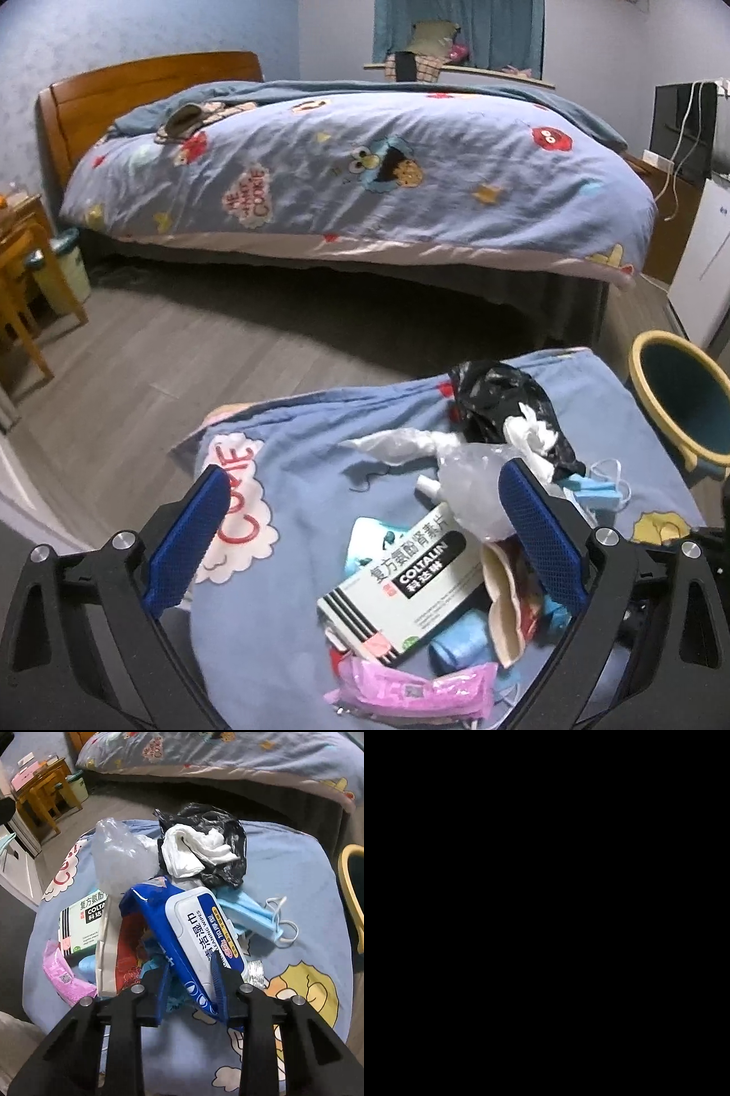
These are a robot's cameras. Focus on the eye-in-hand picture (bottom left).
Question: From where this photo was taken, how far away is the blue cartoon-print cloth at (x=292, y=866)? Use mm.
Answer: 215

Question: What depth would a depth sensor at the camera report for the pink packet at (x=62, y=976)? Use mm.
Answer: 167

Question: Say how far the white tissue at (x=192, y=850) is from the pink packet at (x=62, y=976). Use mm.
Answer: 213

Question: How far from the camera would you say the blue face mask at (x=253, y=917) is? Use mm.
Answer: 159

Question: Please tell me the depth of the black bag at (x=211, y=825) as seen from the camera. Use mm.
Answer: 202

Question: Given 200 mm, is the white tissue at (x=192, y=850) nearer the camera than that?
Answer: Yes

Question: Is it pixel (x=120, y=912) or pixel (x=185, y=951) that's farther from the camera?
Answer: pixel (x=120, y=912)

